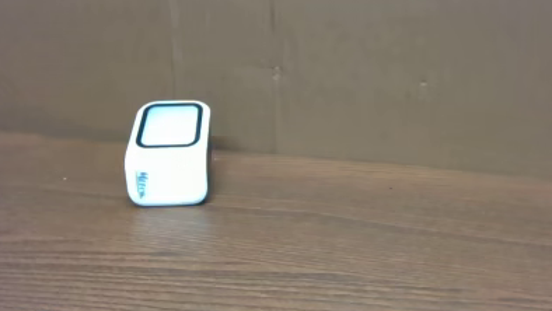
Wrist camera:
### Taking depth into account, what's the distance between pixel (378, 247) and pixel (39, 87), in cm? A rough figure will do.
58 cm

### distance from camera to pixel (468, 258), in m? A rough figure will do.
0.42 m

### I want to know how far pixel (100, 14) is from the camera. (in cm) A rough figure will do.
65 cm

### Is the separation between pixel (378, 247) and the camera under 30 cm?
no

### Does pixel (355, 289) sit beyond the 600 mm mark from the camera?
no

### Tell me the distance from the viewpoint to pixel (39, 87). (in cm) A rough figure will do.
73 cm

